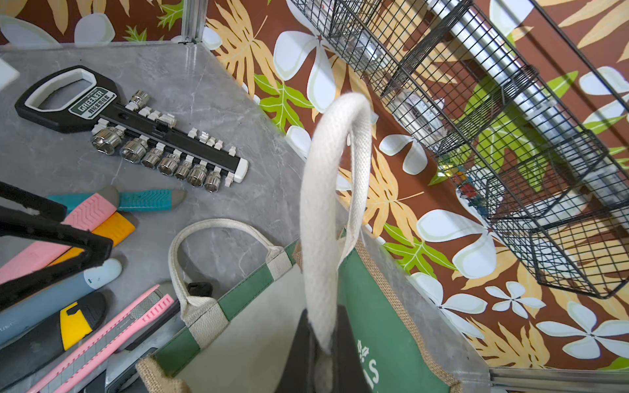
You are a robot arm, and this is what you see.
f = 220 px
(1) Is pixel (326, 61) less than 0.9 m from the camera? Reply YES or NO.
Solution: YES
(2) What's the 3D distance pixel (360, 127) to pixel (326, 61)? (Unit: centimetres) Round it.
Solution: My estimate is 45 cm.
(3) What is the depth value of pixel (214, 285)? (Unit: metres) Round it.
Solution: Close to 0.34 m.
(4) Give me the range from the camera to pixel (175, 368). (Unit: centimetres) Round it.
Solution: I'd estimate 22 cm.
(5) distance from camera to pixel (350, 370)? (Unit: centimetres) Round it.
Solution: Approximately 6 cm.
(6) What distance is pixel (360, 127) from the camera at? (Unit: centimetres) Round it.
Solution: Somewhere near 9 cm.
